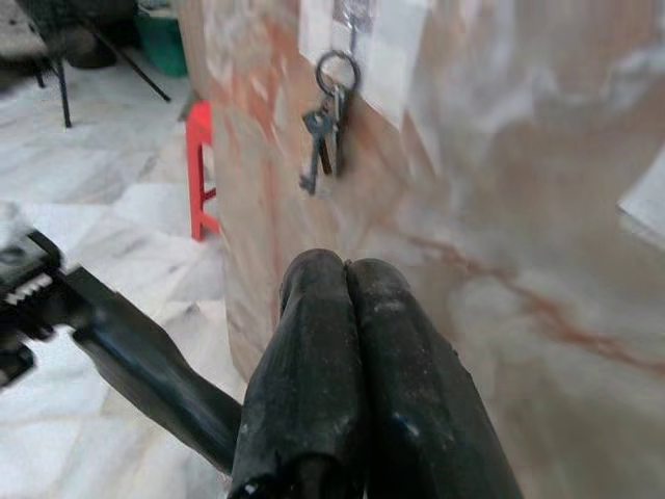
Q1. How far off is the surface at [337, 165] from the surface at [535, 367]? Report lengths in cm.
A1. The surface at [337, 165] lies at a distance from the surface at [535, 367] of about 16.7 cm.

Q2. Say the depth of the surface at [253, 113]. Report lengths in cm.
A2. The camera is separated from the surface at [253, 113] by 35.8 cm.

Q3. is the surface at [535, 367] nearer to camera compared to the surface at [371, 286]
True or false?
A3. false

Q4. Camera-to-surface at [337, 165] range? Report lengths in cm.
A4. The z-distance from the camera to the surface at [337, 165] is 27.6 cm.

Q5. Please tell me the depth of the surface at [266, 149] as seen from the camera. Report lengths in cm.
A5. The z-distance from the camera to the surface at [266, 149] is 36.2 cm.

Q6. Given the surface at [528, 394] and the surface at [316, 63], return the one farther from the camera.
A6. From the camera's viewpoint, the farther of the surface at [528, 394] and the surface at [316, 63] is the surface at [316, 63].

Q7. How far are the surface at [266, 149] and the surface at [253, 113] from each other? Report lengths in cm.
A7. Straight-line distance, the surface at [266, 149] to the surface at [253, 113]: 3.2 cm.

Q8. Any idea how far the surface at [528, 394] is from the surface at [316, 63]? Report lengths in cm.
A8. Measured point to point, the surface at [528, 394] and the surface at [316, 63] are 23.5 cm apart.

